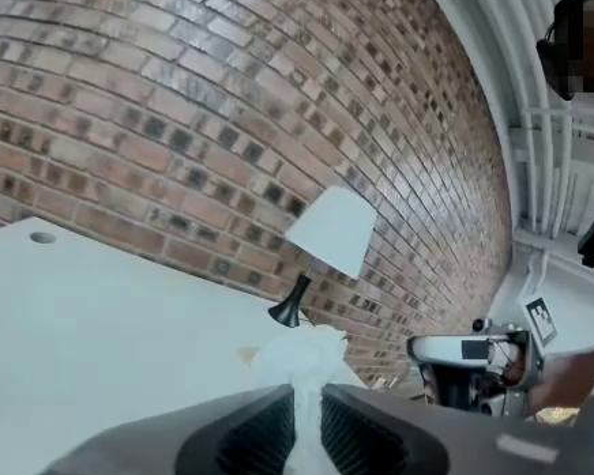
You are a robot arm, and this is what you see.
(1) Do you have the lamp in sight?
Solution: yes
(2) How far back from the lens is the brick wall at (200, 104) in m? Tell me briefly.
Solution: Maybe 0.438 metres.
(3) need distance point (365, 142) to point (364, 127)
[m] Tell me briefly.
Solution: ~0.049 metres
